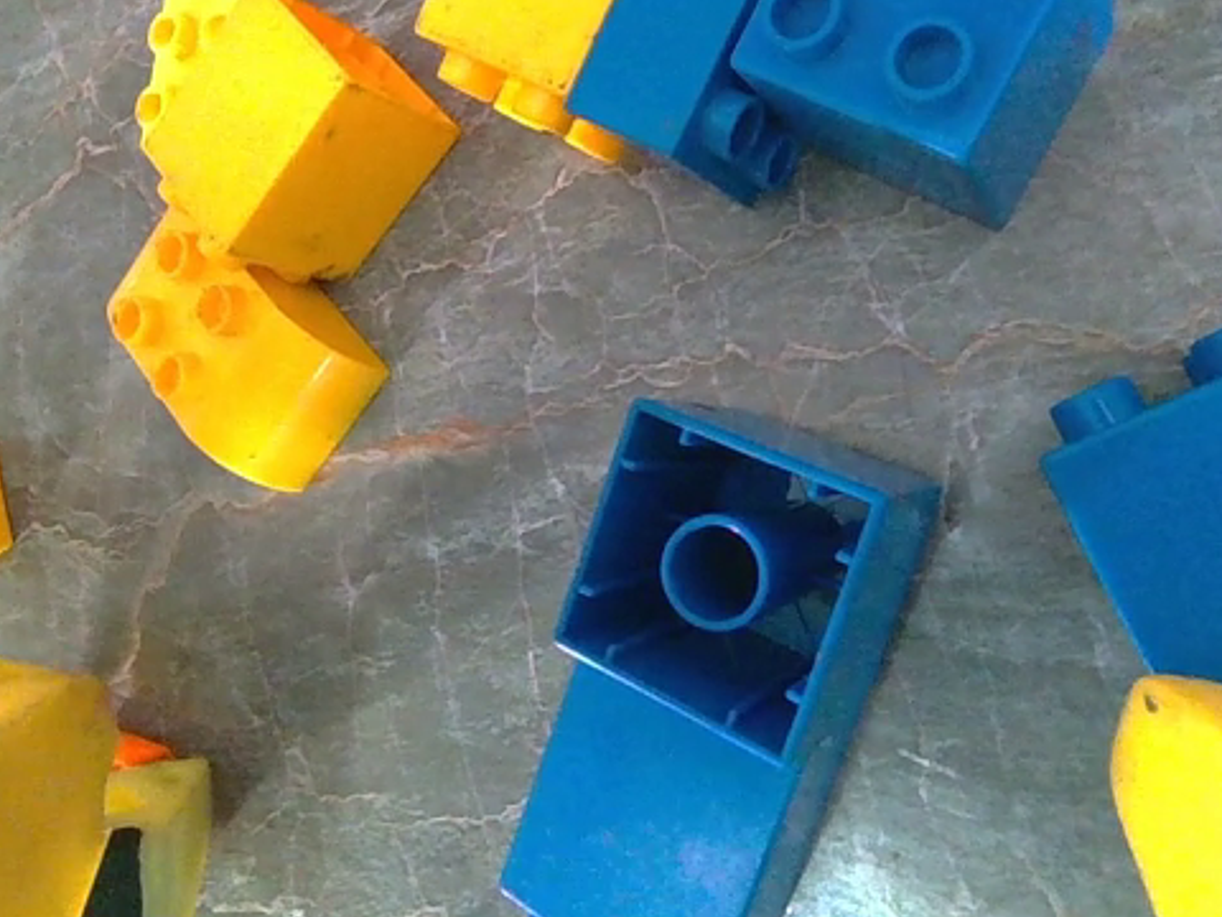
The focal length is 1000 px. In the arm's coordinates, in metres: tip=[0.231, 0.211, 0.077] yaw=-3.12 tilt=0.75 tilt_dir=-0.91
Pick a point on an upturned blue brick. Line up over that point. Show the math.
Upturned blue brick: at (721, 615)
Going straight down, the gripper lands at: (721, 678)
Offset right in the picture ≈ 0.000 m
Offset up in the picture ≈ 0.008 m
Picture right, in the arm's axes = (cos(yaw), sin(yaw)) = (cos(-3.12), sin(-3.12)) = (-1.000, -0.022)
Picture up, in the arm's axes = (-sin(yaw), cos(yaw)) = (0.022, -1.000)
Move = offset right × picture right + offset up × picture up = 0.000 × (-1.000, -0.022) + 0.008 × (0.022, -1.000) = (0.000, -0.008) m
New position = tip + move = (0.231, 0.211) + (0.000, -0.008) = (0.231, 0.203) m
Distance to move = √(0.000² + (-0.008)²) = 0.008 m
Already lined up (within 0.02 m)? 0.008 < 0.02, so yes
